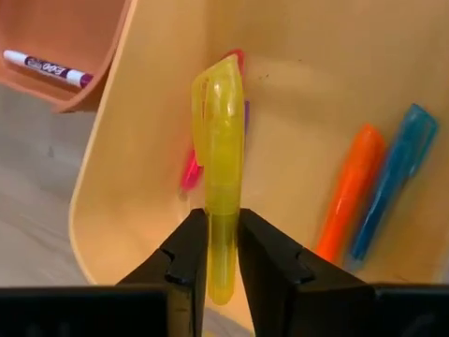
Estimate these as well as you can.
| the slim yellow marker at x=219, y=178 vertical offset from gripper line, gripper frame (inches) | 0.8 up |
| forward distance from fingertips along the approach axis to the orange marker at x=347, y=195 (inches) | 1.8 |
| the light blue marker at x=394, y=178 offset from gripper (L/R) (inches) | 3.4 right |
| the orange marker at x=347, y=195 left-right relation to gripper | right |
